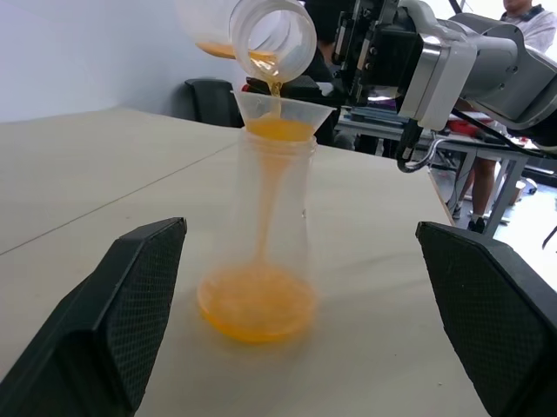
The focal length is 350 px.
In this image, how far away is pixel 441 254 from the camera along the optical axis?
8.8 centimetres

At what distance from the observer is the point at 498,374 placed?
6.6 cm

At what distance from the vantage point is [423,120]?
7.86 inches

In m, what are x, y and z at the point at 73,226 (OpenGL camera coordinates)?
(-0.207, -0.017, -0.344)

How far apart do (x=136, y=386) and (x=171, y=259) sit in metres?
0.031

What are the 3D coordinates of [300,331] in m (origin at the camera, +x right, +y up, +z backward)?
(0.016, -0.089, -0.250)

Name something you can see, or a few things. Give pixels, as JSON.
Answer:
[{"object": "funnel", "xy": [280, 110]}]

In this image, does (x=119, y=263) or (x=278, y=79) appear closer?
(x=119, y=263)

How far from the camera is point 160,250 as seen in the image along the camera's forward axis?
81 millimetres

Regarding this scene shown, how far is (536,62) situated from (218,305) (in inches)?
11.52

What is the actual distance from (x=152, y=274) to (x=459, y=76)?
0.191 meters

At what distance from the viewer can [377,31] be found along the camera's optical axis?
0.188 m

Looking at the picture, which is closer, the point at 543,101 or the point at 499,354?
the point at 499,354

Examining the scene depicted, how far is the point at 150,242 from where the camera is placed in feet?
0.248

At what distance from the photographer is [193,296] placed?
0.265m

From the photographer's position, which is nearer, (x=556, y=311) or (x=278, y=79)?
(x=556, y=311)

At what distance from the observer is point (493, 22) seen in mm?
236
